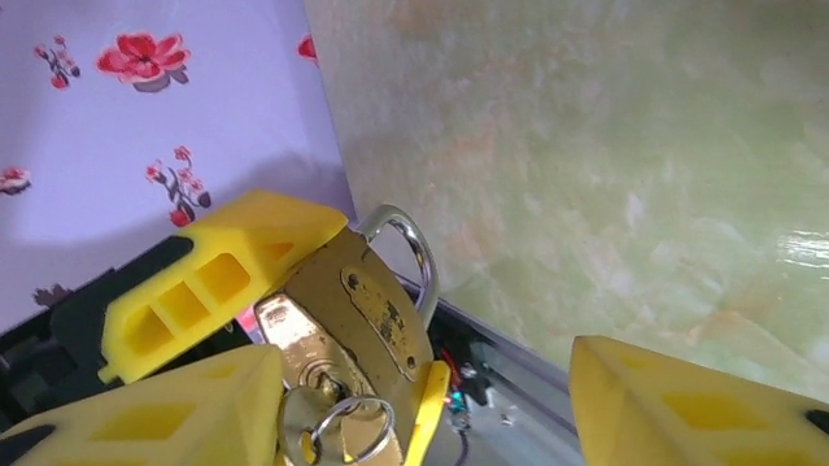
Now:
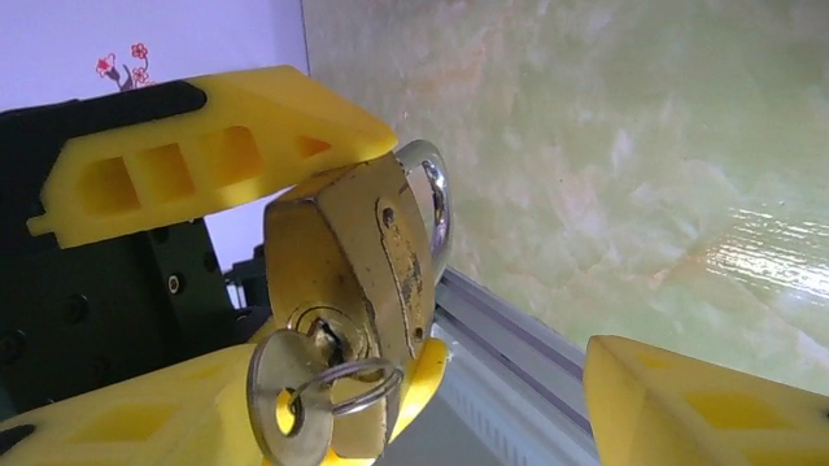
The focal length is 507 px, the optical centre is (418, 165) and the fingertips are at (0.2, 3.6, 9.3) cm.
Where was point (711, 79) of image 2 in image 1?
[703, 140]
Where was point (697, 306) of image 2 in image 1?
[737, 362]
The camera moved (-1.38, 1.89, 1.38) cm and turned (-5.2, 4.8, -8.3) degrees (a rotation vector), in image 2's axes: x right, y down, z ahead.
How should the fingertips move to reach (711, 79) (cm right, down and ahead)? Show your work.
Match in image 1: (703, 140)
Lens distortion: small
With the camera's turn undone = (703, 140) rotated by (5.2, -4.8, 8.3) degrees = (655, 133)
Disparity in x = 655 − 711 = -56 px
Pixels from centre = 655 − 418 = 237 px
Depth = (focal length × move right − pixels from centre × move ahead) ÷ disparity = (507 × (-1.38) − 237 × 1.38) ÷ (-56) = (-699.66 − 327.06) ÷ (-56) = -1026.72 ÷ (-56) = 18.3 cm
Right of the camera ≈ 10.7 cm
Down from the camera ≈ -3.2 cm
Offset = (right, down, depth) − fingertips = (10.7, -3.2, 18.3) − (0.2, 3.6, 9.3) = (10.5, -6.8, 9.0) cm
Between the fingers? no
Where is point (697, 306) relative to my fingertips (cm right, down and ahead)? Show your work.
Match in image 1: (737, 362)
Lens distortion: small
With the camera's turn undone = (737, 362) rotated by (5.2, -4.8, 8.3) degrees = (646, 341)
Disparity in x = 646 − 697 = -51 px
Pixels from centre = 646 − 418 = 228 px
Depth = (focal length × move right − pixels from centre × move ahead) ÷ disparity = (507 × (-1.38) − 228 × 1.38) ÷ (-51) = (-699.66 − 314.64) ÷ (-51) = -1014.3 ÷ (-51) = 19.9 cm
Right of the camera = (x − centre x) × depth ÷ focal length = (697 − 418) × 19.9 ÷ 507 = 11.0 cm
Down from the camera = (y − centre y) × depth ÷ focal length = (306 − 165) × 19.9 ÷ 507 = 5.5 cm
Offset = (right, down, depth) − fingertips = (11.0, 5.5, 19.9) − (0.2, 3.6, 9.3) = (10.8, 1.9, 10.6) cm
Between the fingers? no
